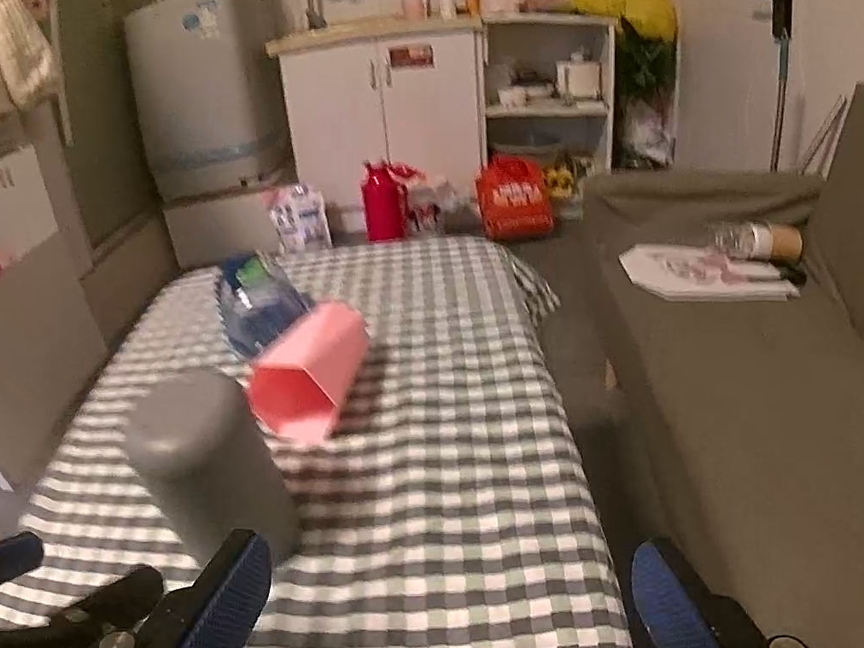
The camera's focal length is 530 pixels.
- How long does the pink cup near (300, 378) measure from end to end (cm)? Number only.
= 10.5
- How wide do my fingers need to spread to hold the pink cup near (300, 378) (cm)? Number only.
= 6.1
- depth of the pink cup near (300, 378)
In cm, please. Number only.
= 34.3
